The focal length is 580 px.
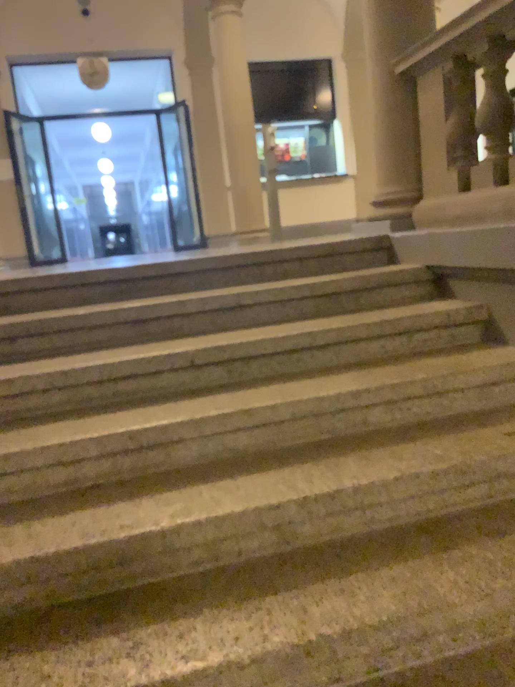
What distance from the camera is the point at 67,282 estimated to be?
101 inches

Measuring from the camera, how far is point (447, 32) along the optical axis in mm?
2516

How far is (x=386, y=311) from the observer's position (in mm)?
2301

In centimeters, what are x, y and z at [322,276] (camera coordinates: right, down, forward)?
(30, -27, 263)

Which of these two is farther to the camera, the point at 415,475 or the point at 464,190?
the point at 464,190

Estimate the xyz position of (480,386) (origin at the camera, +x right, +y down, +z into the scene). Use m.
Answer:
(0.77, 0.17, 1.98)

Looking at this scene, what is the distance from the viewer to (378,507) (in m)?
1.59

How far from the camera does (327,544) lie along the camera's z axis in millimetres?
1515

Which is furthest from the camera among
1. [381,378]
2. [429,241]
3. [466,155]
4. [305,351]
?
[466,155]

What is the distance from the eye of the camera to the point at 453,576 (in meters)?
1.35

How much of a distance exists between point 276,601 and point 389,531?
0.40 meters

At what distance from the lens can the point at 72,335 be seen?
227cm

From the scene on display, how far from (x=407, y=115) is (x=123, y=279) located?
1.81 metres

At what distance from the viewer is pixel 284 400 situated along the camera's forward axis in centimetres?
183

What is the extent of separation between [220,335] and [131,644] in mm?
1208

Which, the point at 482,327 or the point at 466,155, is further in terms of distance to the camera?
the point at 466,155

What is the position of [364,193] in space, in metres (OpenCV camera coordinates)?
(0.63, -0.83, 3.36)

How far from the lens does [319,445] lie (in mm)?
1825

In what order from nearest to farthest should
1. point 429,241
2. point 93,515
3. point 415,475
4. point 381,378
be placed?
point 93,515
point 415,475
point 381,378
point 429,241

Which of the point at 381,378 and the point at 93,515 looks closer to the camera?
the point at 93,515

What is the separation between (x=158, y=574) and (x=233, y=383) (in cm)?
77

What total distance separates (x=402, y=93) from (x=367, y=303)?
1389 mm

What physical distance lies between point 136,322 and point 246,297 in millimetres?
482
